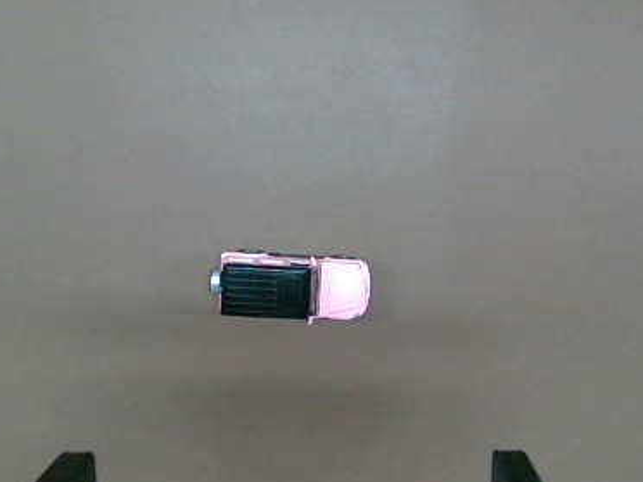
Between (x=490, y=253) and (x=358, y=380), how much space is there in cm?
16.1

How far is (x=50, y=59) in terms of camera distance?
22.20 inches

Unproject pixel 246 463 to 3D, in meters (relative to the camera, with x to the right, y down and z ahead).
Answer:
(-0.066, 0.197, 0.602)

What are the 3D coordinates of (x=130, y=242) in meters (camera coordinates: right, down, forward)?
(-0.164, 0.001, 0.581)

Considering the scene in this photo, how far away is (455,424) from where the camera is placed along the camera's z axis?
60.1 cm

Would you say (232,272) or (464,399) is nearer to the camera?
(232,272)

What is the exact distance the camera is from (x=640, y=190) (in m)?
0.582

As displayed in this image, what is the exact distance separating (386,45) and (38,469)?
47.7 centimetres

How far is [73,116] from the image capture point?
569 mm

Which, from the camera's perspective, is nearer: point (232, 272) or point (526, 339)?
point (232, 272)

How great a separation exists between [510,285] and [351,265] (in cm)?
14.6

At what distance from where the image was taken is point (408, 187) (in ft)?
1.900

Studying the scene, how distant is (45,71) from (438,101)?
0.335m

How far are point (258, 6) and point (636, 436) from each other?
0.508 meters

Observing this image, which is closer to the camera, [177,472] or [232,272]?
[232,272]

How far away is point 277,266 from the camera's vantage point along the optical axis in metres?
0.551

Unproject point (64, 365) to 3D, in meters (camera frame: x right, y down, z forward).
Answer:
(-0.223, 0.108, 0.591)

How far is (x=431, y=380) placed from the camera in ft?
1.957

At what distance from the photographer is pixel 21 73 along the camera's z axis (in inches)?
22.23

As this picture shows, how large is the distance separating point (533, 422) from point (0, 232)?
0.495m

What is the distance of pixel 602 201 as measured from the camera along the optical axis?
0.583 meters
